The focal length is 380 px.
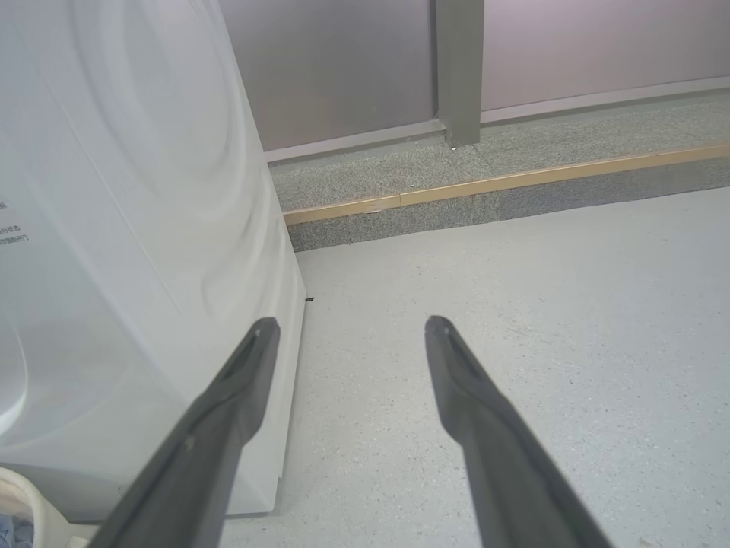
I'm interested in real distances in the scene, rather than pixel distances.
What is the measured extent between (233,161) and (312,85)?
0.718 metres

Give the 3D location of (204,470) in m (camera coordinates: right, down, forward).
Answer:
(-0.029, 0.036, 0.067)

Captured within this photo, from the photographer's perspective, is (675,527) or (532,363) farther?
(532,363)

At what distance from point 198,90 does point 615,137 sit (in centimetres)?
101.4

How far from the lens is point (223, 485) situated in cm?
7.0

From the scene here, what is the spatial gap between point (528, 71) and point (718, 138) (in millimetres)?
493

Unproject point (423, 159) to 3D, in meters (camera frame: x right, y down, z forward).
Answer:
(0.160, -0.314, 1.036)

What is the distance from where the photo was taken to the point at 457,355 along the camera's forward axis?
3.76 inches

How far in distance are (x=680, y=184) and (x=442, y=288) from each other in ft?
2.165

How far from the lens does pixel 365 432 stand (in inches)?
21.57

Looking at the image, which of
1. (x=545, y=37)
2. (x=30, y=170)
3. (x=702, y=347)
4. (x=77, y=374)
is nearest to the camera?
(x=30, y=170)

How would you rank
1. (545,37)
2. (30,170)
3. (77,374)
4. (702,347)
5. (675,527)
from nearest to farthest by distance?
(30,170), (77,374), (675,527), (702,347), (545,37)

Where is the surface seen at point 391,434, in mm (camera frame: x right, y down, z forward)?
(37, 230, 541)

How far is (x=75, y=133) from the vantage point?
0.218m

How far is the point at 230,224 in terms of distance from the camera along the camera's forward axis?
442 millimetres

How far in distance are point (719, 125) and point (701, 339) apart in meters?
0.709

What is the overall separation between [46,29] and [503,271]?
77.3 centimetres

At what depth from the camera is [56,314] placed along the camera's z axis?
238 millimetres

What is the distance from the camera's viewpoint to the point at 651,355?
1.903 ft

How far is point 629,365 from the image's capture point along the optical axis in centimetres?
57.2

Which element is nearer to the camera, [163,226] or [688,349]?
[163,226]

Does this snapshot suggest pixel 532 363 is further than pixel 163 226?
Yes

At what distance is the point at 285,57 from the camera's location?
3.372ft
